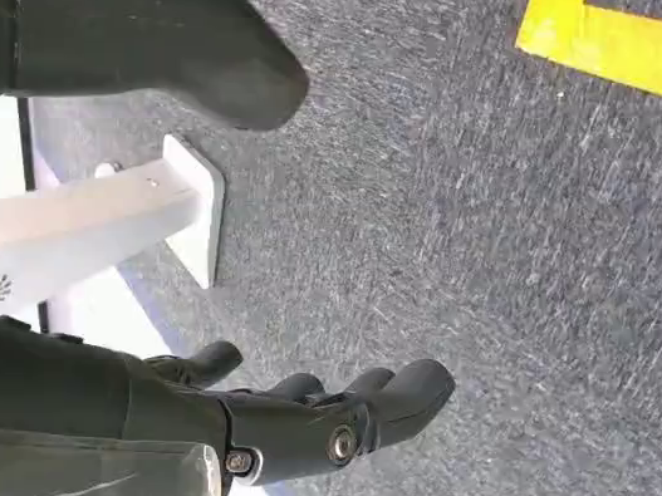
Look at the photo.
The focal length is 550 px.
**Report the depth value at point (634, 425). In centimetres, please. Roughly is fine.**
About 54 centimeters.

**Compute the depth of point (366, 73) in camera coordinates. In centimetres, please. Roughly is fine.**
It's 71 centimeters away.

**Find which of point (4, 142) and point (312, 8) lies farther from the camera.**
Point (4, 142) is more distant.

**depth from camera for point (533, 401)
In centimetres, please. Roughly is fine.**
That's 62 centimeters.

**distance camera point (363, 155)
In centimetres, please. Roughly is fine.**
It's about 74 centimeters away.

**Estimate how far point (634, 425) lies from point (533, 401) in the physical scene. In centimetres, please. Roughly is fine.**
I'd say 10 centimeters.

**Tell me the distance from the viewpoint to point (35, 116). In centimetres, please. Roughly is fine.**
Point (35, 116) sits about 209 centimeters away.

